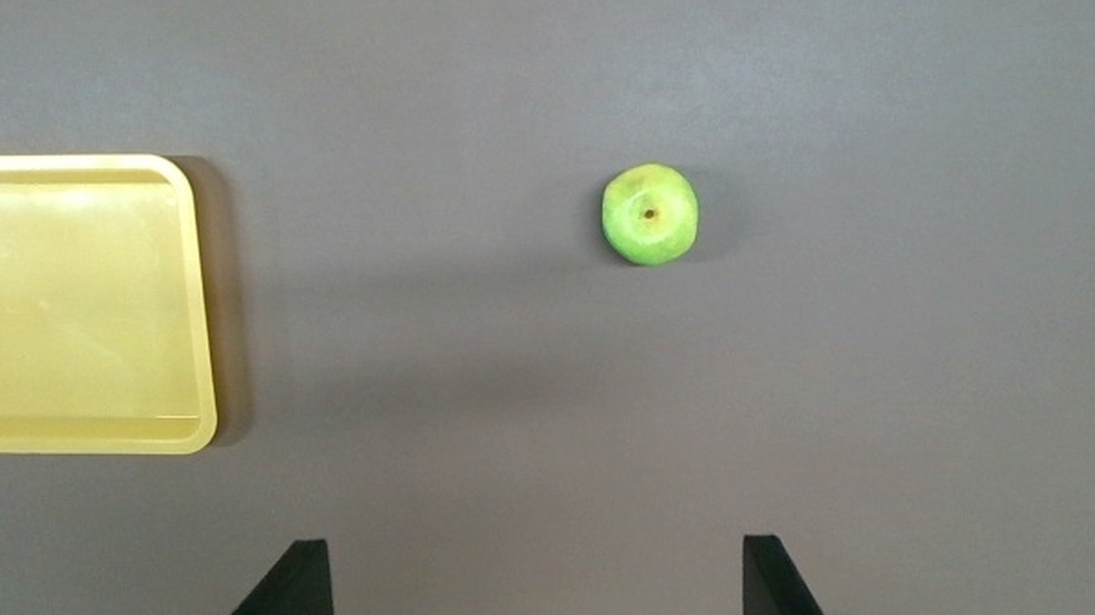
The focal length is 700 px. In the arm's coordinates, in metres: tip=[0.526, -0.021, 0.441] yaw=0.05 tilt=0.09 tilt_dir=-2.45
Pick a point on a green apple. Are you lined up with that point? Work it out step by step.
Green apple: at (648, 201)
Where the gripper would land: (605, 276)
Error right in the image ~ 0.035 m
Error up in the image ~ 0.065 m
Image right, in the arm's axes = (cos(yaw), sin(yaw)) = (cos(0.05), sin(0.05)) = (0.999, 0.050)
Image up, in the arm's axes = (-sin(yaw), cos(yaw)) = (-0.050, 0.999)
Move = error right * image right + error up * image up = 0.035 * (0.999, 0.050) + 0.065 * (-0.050, 0.999) = (0.032, 0.067) m
Target = tip + move = (0.526, -0.021) + (0.032, 0.067) = (0.558, 0.046) m
Distance to move = sqrt(0.032**2 + 0.067**2) = 0.074 m
Lined up (within 0.02 m)? 0.074 >= 0.02, so no
